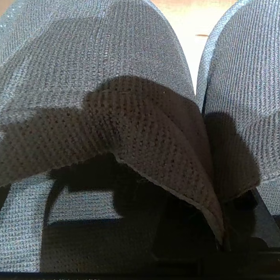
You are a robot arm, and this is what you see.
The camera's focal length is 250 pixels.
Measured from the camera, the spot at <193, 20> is 18.4in away.
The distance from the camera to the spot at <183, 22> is 18.6in.
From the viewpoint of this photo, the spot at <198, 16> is 18.3in away.
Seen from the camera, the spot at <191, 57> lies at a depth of 18.9in.
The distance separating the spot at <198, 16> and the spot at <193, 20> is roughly 0.5in.
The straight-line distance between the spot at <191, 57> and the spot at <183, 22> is 2.6in.
